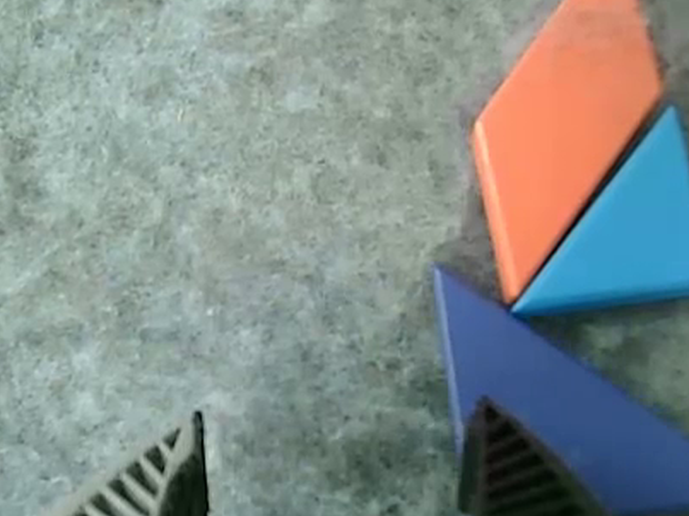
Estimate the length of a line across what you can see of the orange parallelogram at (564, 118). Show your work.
Physical size ≈ 2.5 cm
Edge pixels: (508, 79), (618, 155)
Size in the image = √((618 − 508)² + (155 − 79)²) = 134 px
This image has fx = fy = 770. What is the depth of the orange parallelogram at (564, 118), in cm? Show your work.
Distance from the camera = focal length × physical size ÷ size in the image = 770 × 2.5 ÷ 134 = 14.4 cm
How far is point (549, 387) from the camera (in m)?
0.13
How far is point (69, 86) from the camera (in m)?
0.18
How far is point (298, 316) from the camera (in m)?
0.16
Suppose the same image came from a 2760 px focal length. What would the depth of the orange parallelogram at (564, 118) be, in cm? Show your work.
Distance from the camera = focal length × physical size ÷ size in the image = 2760 × 2.5 ÷ 134 = 51.5 cm
